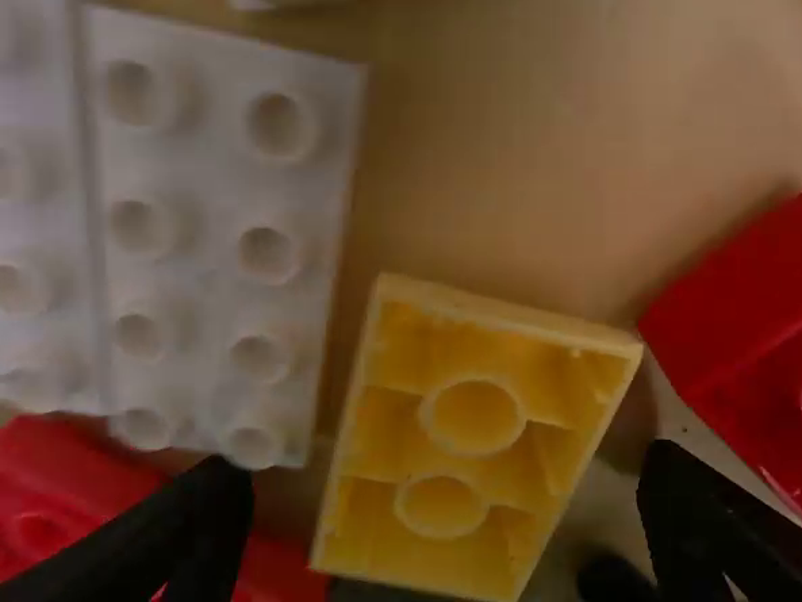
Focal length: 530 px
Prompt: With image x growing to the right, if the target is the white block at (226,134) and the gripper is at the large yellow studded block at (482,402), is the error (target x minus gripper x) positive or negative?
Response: negative

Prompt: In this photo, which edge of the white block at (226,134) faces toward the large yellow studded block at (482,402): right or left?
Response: right

